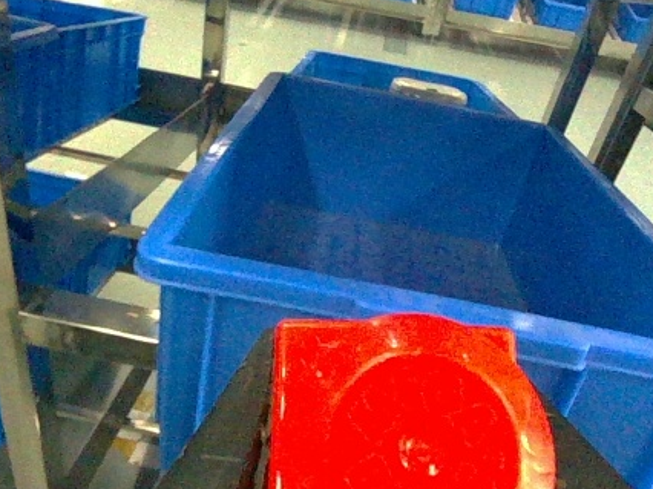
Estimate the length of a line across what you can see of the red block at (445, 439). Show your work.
Actual size ≈ 3.1 cm
Opposite edges: (269, 439), (552, 439)
Size in pixels = 552 - 269 = 283 px
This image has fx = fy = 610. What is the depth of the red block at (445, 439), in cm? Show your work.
Depth = focal length × actual size / size in pixels = 610 × 3.1 / 283 = 6.7 cm
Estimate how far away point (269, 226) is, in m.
0.742
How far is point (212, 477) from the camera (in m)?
0.064
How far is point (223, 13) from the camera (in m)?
1.110
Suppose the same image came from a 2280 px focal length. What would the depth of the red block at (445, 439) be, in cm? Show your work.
Depth = focal length × actual size / size in pixels = 2280 × 3.1 / 283 = 25.0 cm
